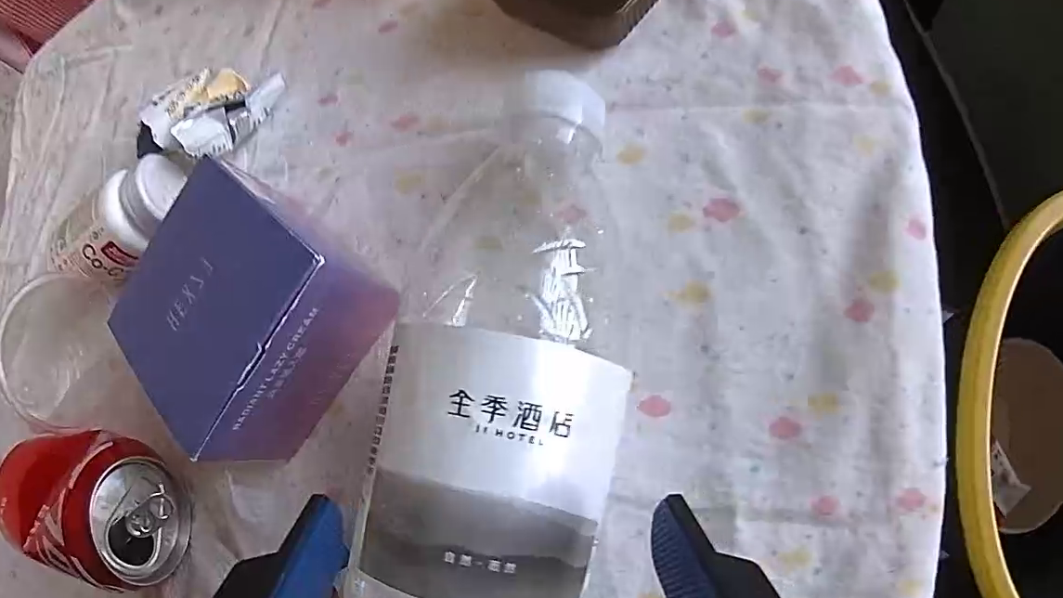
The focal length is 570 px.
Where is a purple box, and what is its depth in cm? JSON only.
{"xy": [246, 319], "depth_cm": 15.5}
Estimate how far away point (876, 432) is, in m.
0.143
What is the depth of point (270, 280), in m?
0.154
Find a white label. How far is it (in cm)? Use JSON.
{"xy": [488, 487], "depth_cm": 12.5}
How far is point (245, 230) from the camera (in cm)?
15.9
